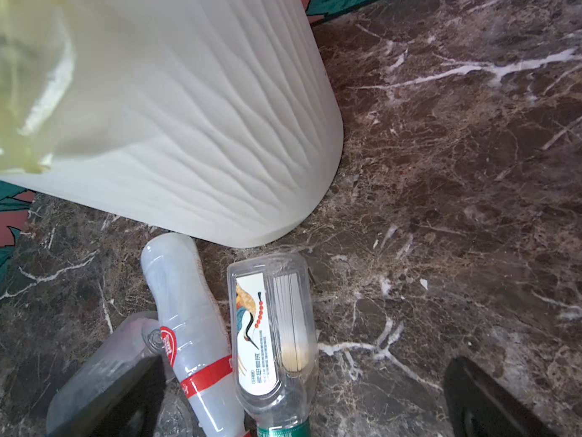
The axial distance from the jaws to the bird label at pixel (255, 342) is 8.1 centimetres.
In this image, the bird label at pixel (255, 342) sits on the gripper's left.
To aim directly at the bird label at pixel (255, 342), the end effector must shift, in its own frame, down.
